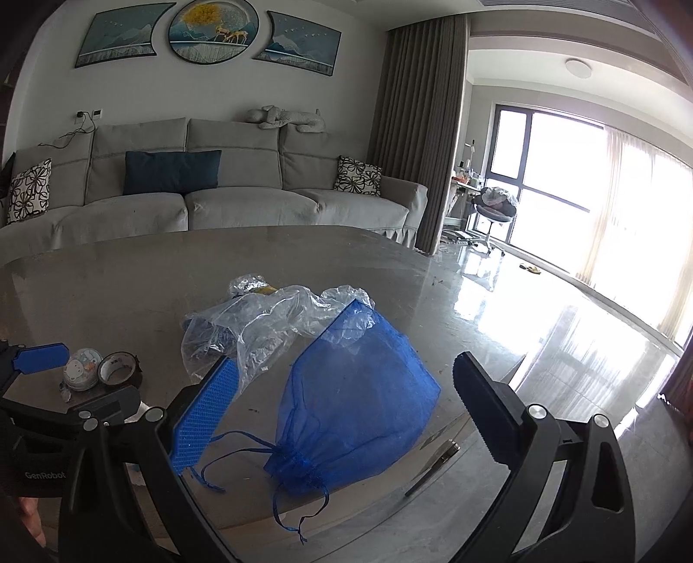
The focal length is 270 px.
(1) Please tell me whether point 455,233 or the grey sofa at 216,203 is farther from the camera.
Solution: Point 455,233.
